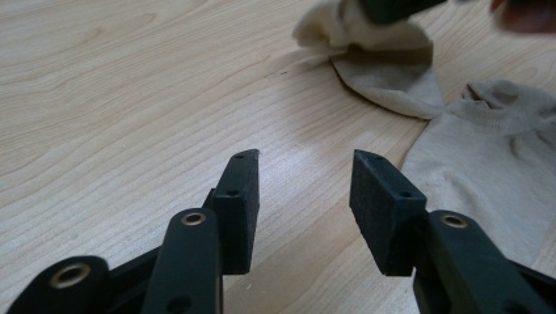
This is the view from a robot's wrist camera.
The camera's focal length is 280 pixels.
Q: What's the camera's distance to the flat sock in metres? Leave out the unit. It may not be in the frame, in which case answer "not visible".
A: 0.184
